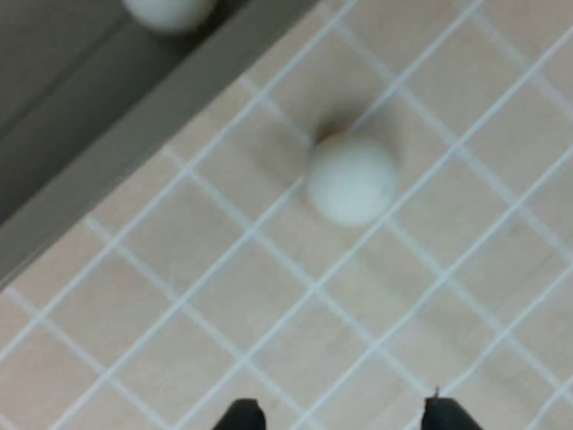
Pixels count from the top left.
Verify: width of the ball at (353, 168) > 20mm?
yes
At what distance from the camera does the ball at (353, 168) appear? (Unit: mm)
268
